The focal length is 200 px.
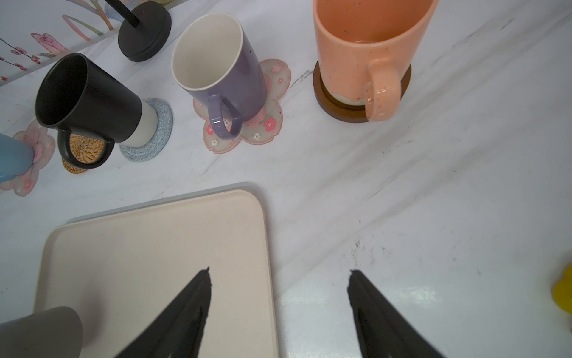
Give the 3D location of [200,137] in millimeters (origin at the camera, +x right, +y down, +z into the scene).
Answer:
(-116, -44, 298)

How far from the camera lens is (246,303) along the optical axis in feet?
0.744

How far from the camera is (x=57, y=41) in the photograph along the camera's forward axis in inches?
18.40

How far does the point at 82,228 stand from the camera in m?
0.322

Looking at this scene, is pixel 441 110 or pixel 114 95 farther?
pixel 114 95

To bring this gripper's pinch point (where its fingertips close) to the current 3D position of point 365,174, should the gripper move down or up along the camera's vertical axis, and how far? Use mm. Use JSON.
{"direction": "up", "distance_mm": 45}

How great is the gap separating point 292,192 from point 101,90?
251 mm

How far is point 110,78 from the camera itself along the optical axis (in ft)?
0.824

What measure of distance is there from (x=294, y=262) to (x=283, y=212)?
5.3cm

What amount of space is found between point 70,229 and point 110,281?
12.4 cm

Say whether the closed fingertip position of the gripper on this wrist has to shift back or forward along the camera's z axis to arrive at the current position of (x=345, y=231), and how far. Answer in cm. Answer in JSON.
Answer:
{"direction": "forward", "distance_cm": 12.2}

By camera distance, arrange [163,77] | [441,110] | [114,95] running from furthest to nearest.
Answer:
[163,77], [114,95], [441,110]

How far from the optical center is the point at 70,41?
0.470 m

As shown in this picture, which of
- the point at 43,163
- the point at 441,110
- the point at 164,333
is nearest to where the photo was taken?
the point at 164,333

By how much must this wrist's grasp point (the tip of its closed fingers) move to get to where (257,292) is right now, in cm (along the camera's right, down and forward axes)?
(-2.2, 8.0, 13.1)

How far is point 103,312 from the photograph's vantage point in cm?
27.8

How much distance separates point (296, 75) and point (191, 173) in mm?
197

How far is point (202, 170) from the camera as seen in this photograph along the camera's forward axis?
0.932ft

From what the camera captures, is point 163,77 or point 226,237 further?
point 163,77

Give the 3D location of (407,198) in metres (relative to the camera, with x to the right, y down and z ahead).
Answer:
(0.133, 0.028, 0.206)

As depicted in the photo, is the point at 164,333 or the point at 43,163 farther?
the point at 43,163

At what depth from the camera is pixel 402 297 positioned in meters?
0.191

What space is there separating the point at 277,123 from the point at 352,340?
0.235 m

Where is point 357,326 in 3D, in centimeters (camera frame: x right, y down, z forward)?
(3.4, 6.3, 8.6)

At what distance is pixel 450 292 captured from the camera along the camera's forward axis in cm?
18.1

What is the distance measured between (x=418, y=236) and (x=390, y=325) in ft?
0.557

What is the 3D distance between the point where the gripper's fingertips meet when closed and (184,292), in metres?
0.039
